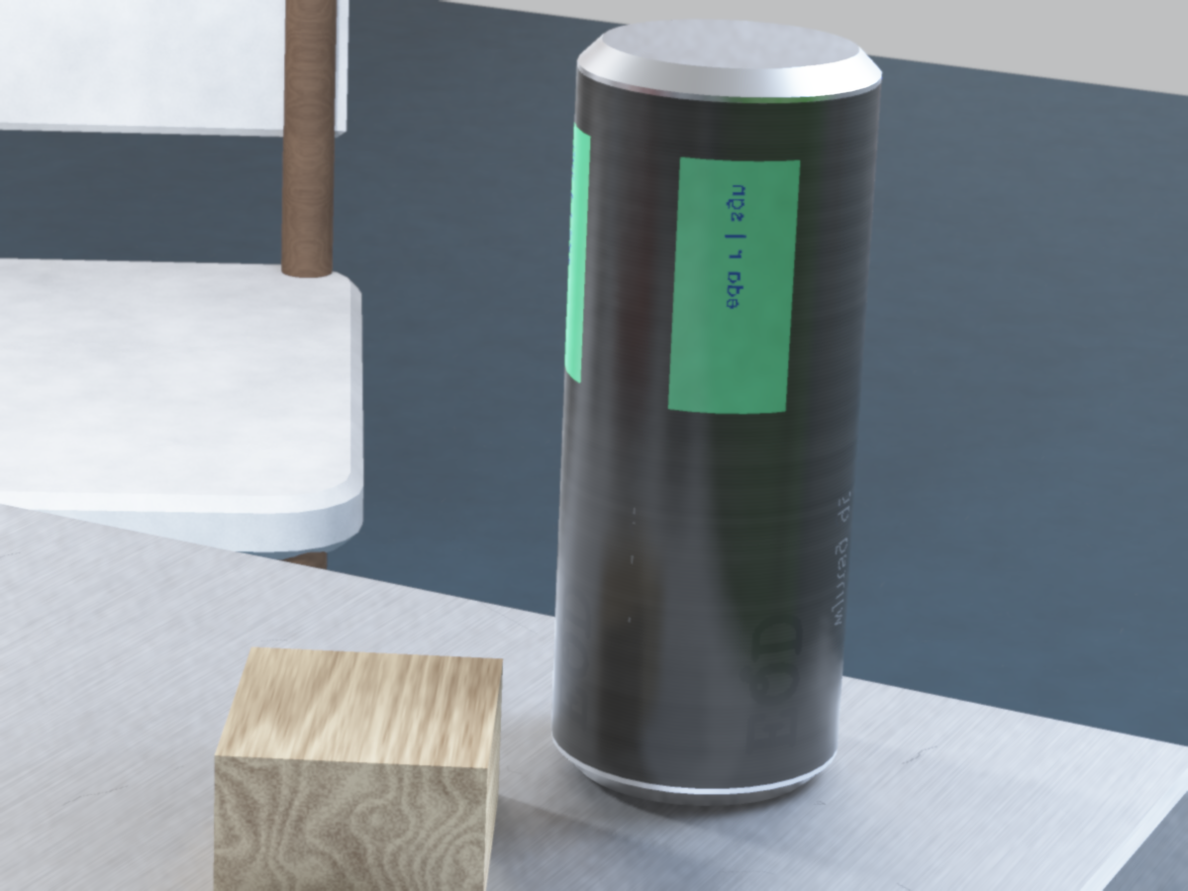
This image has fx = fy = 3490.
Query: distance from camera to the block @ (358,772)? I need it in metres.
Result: 0.57
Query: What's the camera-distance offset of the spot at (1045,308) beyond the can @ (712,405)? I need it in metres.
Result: 3.11
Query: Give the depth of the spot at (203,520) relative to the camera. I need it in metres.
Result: 1.54
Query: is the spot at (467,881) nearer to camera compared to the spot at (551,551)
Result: Yes.
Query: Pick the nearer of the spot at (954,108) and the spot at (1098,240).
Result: spot at (1098,240)
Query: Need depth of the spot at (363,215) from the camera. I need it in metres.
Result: 3.99
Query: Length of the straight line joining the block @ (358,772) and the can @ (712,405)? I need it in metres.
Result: 0.09
